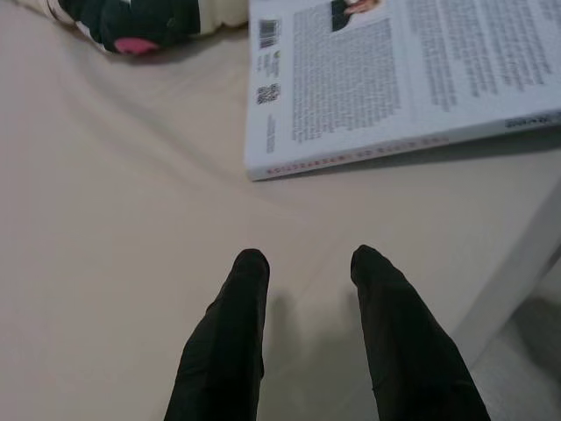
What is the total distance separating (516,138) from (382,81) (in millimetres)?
73

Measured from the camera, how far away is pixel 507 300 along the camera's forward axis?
0.504ft

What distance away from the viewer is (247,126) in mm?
226

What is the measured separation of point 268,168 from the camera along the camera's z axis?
0.681ft

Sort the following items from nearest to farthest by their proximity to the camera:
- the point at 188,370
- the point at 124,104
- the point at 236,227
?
the point at 188,370
the point at 236,227
the point at 124,104

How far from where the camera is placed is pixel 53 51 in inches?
14.15

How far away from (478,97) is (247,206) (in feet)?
0.421

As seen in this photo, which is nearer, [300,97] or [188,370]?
[188,370]

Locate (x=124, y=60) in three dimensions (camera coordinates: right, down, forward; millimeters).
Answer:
(-138, -130, 310)

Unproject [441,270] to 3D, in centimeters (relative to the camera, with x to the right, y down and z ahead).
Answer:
(7.0, 2.8, 15.7)

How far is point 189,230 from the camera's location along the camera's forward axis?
20.5 cm

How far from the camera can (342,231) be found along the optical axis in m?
0.177

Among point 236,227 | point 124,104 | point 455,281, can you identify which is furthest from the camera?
point 124,104

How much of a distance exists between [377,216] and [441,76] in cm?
7.9

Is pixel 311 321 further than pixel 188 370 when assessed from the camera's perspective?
Yes

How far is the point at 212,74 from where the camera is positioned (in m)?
0.265

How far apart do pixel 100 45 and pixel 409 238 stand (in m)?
0.324

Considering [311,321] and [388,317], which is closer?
[388,317]

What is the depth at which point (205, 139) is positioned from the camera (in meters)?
0.235

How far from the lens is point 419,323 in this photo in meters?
0.071

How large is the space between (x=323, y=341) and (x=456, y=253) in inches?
2.80

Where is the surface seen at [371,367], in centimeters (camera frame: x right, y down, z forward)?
(2.0, 3.6, 8.0)

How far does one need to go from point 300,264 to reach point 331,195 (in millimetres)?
41
